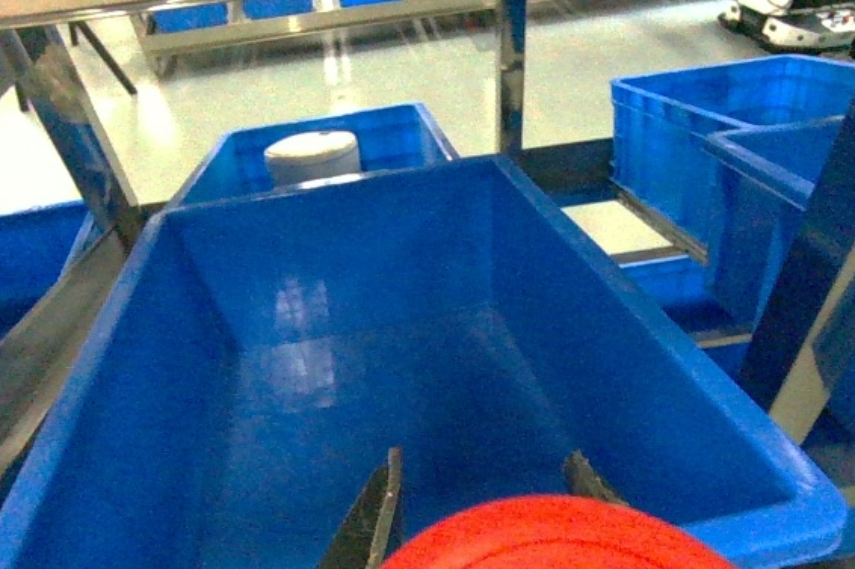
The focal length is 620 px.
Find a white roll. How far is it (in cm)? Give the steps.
Pixel: (311, 151)
Endpoints: (268, 166), (358, 147)
Apparent size = sqrt((358 - 268)^2 + (166 - 147)^2) = 92 px
Real size: about 13.5 cm
Distance from the camera = focal length * real size / apparent size = 620 * 13.5 / 92 = 91.0 cm
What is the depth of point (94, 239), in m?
1.010
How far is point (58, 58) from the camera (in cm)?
79.1
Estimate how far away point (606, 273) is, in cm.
39.7
